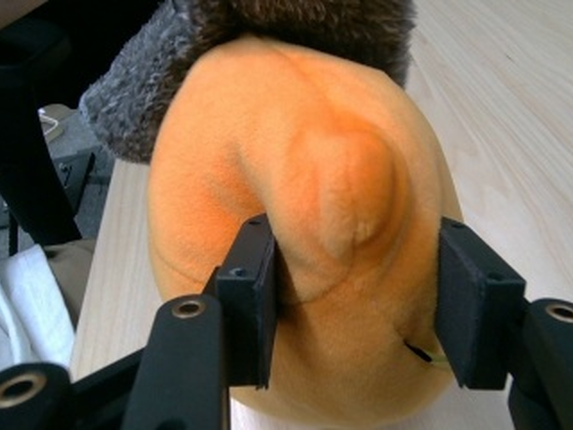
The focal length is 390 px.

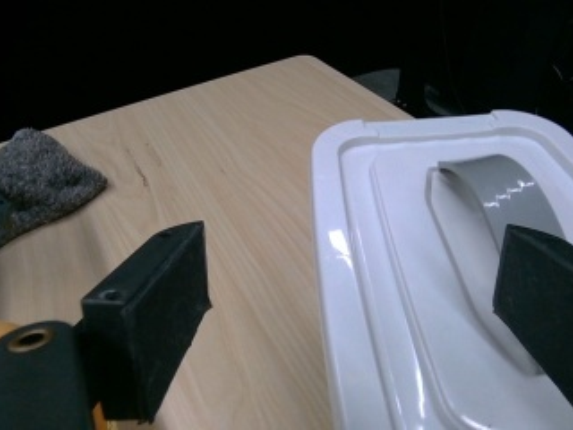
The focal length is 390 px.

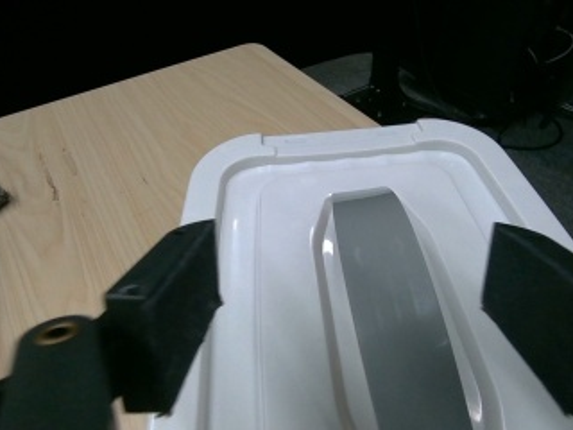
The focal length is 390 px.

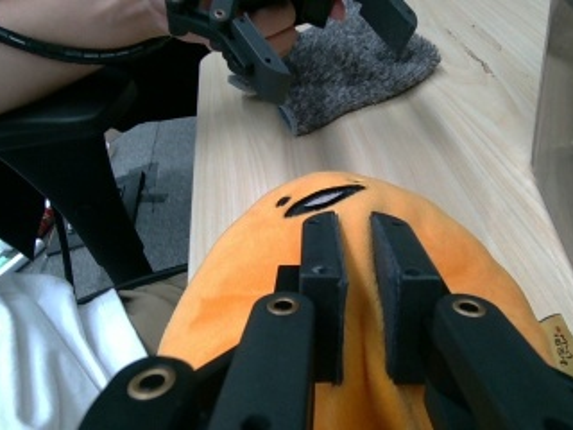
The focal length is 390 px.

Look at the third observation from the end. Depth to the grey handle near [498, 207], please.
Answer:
The grey handle near [498, 207] sits about 15.8 cm away.
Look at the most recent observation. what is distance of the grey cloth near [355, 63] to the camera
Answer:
Estimated at 31.8 cm.
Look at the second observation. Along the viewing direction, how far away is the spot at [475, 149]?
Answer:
Estimated at 24.7 cm.
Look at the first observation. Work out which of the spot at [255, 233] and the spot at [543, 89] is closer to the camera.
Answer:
The spot at [255, 233], by the look of it.
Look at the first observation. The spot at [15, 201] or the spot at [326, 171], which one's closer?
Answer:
I'd say the spot at [326, 171].
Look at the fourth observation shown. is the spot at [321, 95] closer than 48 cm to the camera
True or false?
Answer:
True
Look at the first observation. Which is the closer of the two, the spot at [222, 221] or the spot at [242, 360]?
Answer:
It's the spot at [242, 360].
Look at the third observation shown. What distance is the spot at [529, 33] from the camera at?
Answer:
About 128.5 cm from the camera.
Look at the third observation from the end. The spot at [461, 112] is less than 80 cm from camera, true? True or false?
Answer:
False
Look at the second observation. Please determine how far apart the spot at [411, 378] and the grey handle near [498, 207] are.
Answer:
Approximately 7.9 cm.
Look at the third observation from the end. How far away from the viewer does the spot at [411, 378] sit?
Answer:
That's 14.4 cm.
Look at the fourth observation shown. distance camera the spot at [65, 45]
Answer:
Depth: 32.2 cm.
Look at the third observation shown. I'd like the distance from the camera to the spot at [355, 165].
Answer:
Approximately 21.4 cm.
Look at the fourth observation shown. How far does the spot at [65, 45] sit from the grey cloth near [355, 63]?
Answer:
They're about 23.4 cm apart.
